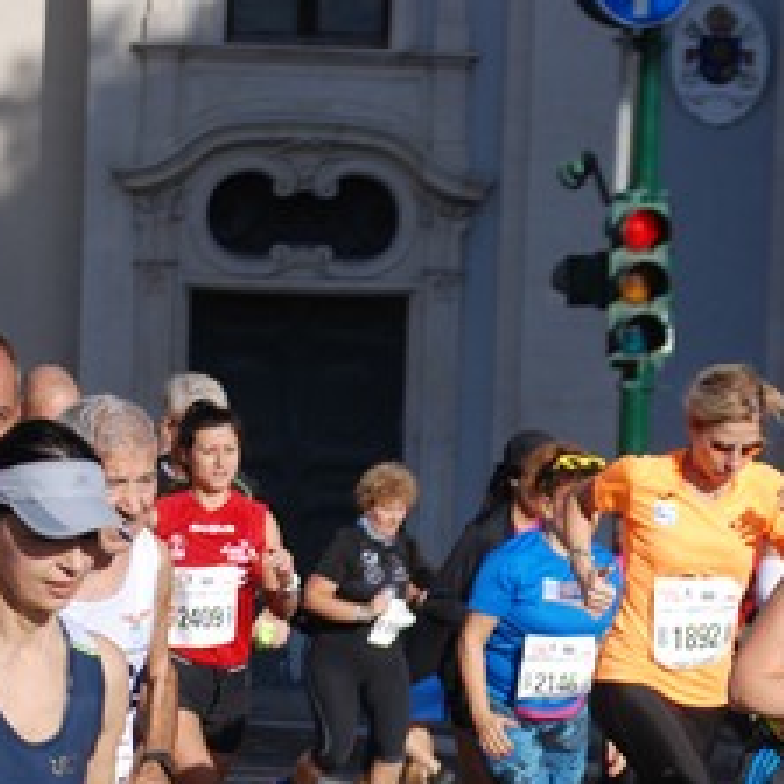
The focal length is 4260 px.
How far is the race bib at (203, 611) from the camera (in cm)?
1335.9
